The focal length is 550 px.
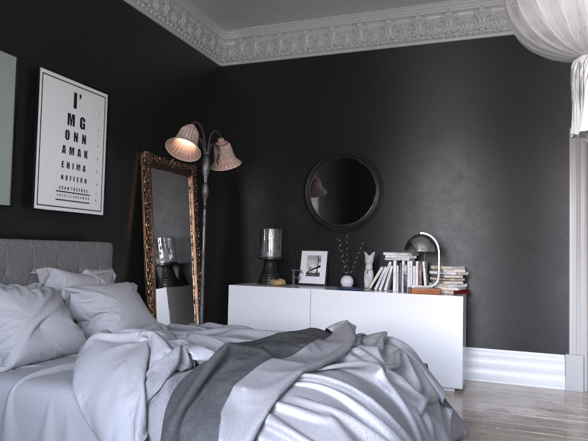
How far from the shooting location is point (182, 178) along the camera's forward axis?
19.5ft

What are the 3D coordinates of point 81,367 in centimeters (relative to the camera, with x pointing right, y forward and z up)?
(-105, 271, -73)

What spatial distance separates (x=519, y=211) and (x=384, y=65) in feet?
6.98

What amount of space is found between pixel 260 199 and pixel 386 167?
5.02 ft

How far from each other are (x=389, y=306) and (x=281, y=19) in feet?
11.4

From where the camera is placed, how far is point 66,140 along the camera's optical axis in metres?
4.33

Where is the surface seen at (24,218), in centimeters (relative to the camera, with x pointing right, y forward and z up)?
(-196, 401, 2)

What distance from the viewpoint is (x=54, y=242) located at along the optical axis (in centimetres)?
409

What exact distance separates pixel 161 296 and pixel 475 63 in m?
4.00

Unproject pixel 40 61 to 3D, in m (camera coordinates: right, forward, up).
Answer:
(-1.91, 4.15, 1.20)

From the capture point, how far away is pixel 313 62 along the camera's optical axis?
6412 millimetres

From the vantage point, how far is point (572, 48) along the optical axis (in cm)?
264

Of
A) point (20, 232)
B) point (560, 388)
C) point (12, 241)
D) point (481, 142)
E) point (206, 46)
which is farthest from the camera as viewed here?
point (206, 46)

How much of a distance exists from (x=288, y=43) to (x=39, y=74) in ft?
10.4

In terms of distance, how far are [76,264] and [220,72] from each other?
136 inches

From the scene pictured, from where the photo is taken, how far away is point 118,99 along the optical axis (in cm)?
500

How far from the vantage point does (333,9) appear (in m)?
6.05

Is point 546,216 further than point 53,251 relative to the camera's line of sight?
Yes

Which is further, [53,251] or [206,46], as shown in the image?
[206,46]

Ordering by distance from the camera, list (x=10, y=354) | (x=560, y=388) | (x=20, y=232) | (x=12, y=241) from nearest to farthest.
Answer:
(x=10, y=354)
(x=12, y=241)
(x=20, y=232)
(x=560, y=388)

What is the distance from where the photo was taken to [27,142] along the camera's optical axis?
13.2ft

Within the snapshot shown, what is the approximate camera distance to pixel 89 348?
2856 mm
